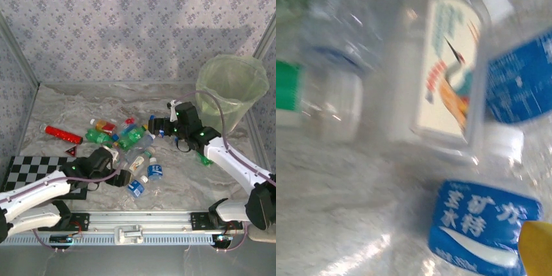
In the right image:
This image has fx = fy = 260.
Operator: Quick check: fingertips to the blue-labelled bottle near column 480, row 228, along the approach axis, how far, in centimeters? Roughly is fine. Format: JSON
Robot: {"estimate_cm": 3}
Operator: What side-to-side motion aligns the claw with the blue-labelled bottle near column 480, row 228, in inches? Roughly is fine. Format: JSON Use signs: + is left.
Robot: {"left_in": -2}
